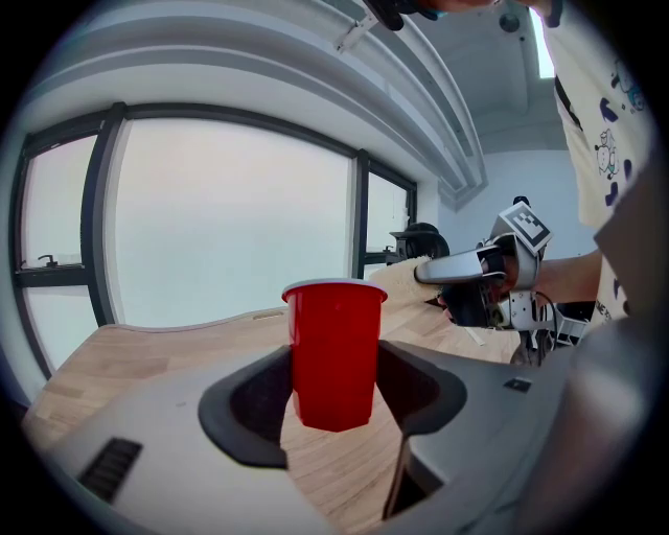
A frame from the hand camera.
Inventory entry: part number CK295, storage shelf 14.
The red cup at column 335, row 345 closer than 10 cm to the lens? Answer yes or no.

yes

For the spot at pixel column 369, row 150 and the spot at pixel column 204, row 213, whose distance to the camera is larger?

the spot at pixel column 369, row 150

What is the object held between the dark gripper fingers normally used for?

It is normally used for holding drinks.

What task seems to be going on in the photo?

A gripper seems to be picking up or moving an object over a table.

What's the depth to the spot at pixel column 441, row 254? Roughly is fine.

approximately 62 cm

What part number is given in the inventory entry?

The part number is CK295.

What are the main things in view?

Red cup, gripper fingers, wooden table, windows, person, second gripper device

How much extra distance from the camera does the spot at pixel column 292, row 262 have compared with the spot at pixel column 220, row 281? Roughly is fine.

approximately 24 cm

